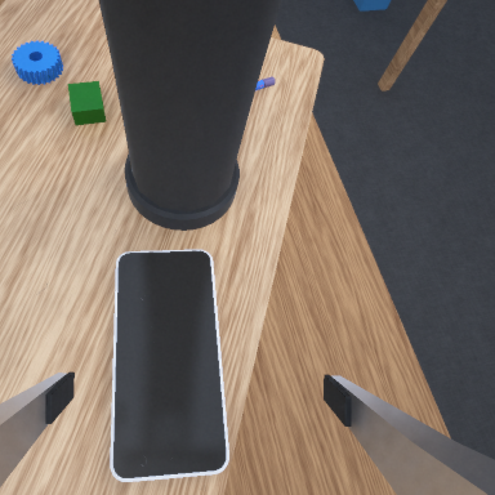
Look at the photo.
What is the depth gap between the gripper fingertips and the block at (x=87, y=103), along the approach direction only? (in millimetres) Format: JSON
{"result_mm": 171}
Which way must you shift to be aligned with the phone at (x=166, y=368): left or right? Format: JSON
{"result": "left"}
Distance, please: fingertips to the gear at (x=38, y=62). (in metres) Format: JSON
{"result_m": 0.324}
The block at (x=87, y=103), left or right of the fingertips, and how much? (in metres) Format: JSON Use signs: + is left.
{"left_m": 0.095}
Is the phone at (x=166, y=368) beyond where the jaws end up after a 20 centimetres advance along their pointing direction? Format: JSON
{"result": false}
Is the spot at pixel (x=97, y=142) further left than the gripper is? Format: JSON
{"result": true}
